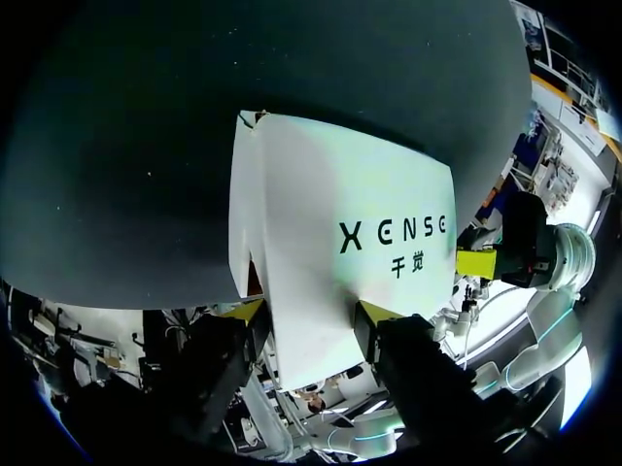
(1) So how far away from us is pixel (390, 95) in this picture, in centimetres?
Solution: I'd say 13.5 cm.
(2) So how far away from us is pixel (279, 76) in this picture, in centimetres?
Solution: I'd say 9.8 cm.
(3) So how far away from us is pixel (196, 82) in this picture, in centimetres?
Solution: I'd say 8.0 cm.
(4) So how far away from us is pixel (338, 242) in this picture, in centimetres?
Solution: I'd say 11.5 cm.
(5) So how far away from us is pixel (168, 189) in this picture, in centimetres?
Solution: I'd say 11.4 cm.
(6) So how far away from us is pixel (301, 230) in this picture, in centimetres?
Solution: I'd say 10.4 cm.
